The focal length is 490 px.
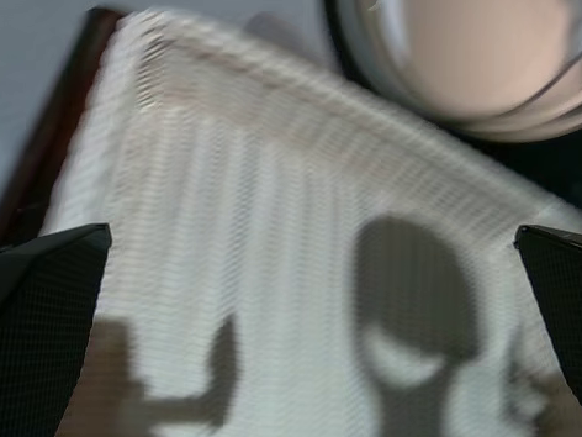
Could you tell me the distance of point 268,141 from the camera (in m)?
0.35

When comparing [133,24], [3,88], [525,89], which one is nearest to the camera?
[133,24]

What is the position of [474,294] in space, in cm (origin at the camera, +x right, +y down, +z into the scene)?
(15.9, 6.5, 43.4)

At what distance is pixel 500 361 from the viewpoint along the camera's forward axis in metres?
0.43

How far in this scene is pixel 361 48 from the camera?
1.482ft

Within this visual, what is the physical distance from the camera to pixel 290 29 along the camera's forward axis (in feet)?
2.83

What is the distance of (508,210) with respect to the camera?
1.335ft

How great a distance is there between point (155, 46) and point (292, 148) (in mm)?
125

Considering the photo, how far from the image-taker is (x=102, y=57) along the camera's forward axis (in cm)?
30.4

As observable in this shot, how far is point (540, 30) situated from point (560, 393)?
307 millimetres

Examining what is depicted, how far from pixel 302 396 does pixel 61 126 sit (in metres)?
0.23

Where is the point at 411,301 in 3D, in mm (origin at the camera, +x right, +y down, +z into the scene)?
(94, 65, 392)

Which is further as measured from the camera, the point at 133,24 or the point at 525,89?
the point at 525,89

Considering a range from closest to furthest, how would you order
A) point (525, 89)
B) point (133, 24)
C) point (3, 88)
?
1. point (133, 24)
2. point (525, 89)
3. point (3, 88)

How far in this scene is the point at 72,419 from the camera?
24.3 centimetres

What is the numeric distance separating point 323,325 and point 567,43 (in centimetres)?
27.8

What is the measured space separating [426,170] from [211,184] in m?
0.16

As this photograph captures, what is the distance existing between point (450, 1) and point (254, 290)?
11.46 inches

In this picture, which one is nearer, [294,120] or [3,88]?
[294,120]

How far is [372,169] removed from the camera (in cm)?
36.9

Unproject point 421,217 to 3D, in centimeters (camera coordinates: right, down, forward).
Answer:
(10.8, -0.1, 41.0)

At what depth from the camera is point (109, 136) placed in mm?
243
